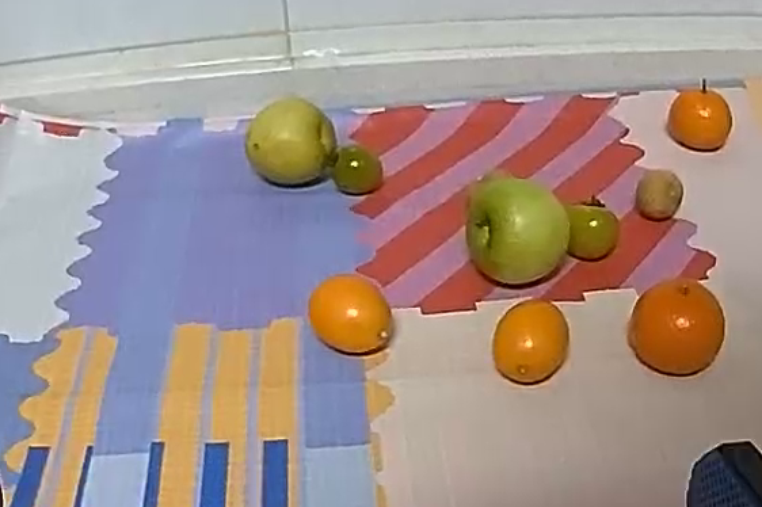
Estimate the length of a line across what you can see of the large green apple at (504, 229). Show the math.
True size ≈ 4.8 cm
Endpoints: (465, 228), (570, 232)
Apparent size = sqrt((570 - 465)^2 + (232 - 228)^2) = 105 px
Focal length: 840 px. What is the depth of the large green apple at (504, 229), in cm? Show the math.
Distance from the camera = focal length * true size / apparent size = 840 * 4.8 / 105 = 38.4 cm
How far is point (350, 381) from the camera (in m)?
0.345
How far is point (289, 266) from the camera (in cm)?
41.6
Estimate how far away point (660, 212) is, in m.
0.423
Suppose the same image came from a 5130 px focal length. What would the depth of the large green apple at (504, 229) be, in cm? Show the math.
Distance from the camera = focal length * true size / apparent size = 5130 * 4.8 / 105 = 234.5 cm
